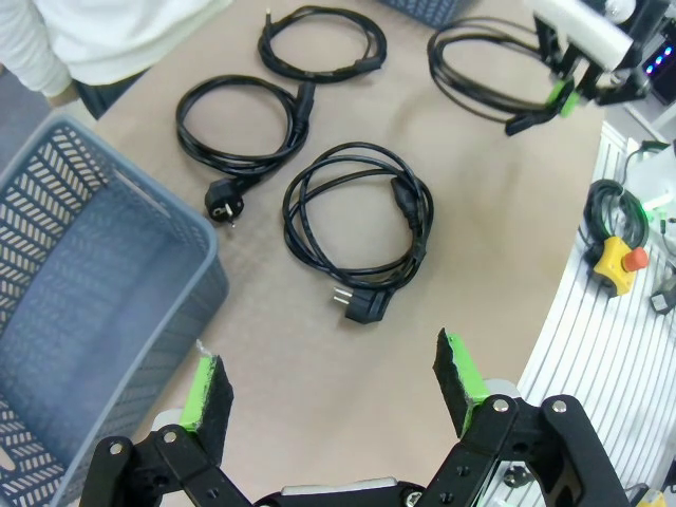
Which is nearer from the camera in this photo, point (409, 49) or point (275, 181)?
point (275, 181)

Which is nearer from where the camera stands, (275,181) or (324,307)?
(324,307)

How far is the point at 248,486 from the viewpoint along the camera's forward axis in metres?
0.319

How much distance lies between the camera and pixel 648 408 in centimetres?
53.3

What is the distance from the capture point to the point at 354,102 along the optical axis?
448 millimetres

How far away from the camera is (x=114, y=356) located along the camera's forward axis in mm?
333

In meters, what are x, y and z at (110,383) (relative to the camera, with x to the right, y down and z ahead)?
(-0.232, 0.126, 0.325)

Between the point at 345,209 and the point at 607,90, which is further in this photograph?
the point at 345,209

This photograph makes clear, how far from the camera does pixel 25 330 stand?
321 mm

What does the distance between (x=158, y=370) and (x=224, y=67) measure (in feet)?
1.244

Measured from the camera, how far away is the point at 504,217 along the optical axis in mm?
429

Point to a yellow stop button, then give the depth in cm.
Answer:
(618, 259), 53.8 cm

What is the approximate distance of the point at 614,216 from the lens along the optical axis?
0.617 m

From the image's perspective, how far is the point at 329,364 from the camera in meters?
0.361

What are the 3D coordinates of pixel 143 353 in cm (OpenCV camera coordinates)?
(-13.1, 6.3, 22.7)

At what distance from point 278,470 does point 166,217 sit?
25.8cm

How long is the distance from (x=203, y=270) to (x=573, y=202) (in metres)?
0.465

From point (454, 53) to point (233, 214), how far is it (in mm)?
403
